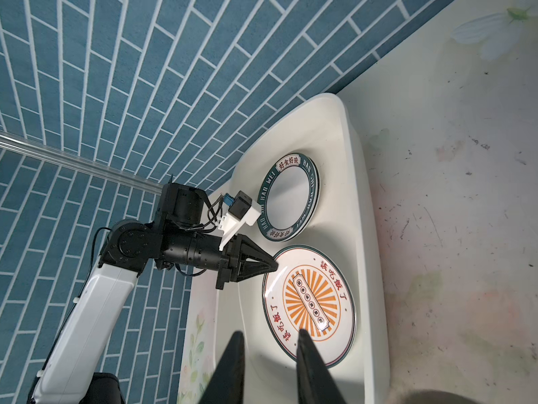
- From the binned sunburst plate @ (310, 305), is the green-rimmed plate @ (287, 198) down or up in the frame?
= up
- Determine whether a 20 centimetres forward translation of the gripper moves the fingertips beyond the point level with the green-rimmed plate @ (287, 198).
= Nope.
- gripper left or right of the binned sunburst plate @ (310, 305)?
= left
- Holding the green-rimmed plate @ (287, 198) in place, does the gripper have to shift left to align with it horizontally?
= Nope.
